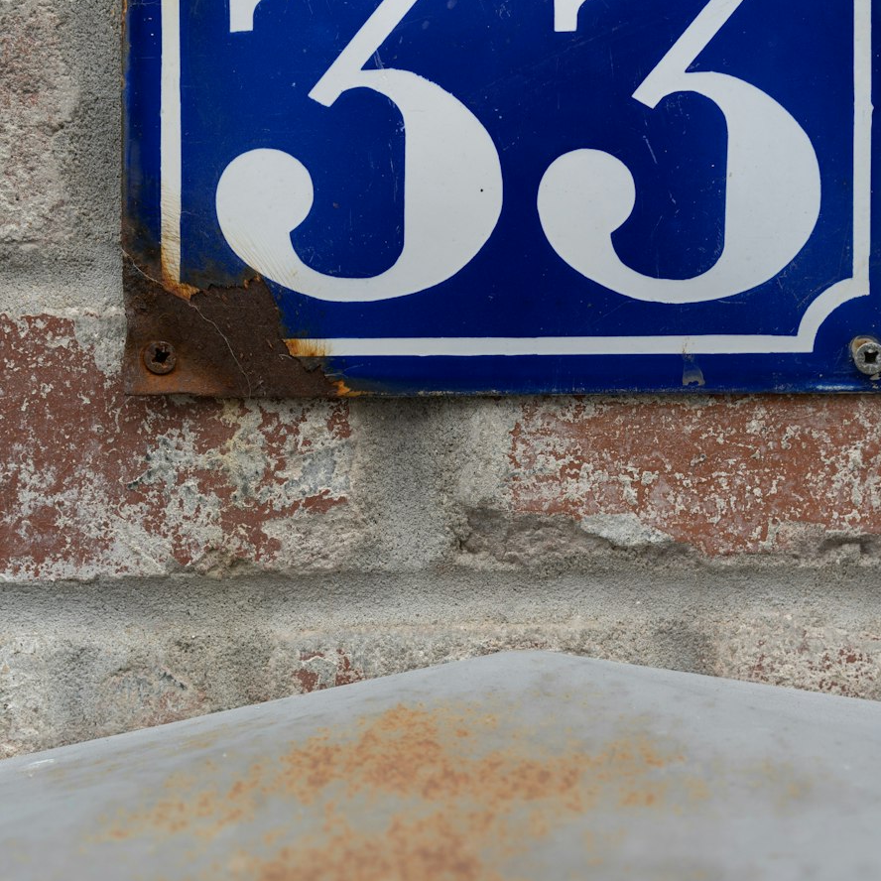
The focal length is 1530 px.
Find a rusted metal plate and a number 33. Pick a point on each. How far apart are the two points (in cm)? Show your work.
Rusted metal plate: pixel (516, 98), depth ≈ 31.2 cm
Number 33: pixel (458, 133), depth ≈ 31.2 cm
Offset across the image ≈ 1.4 cm
Depth offset = 31.2 − 31.2 = 0.0 cm
Straight-line distance = √(offset across the image² + depth offset²) = √(1.4² + 0.0²) = 1.4 cm
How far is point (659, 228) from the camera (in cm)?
31.3
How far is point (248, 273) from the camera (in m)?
0.314
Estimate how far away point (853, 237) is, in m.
0.314
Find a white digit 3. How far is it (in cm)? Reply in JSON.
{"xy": [423, 106], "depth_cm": 31.2}
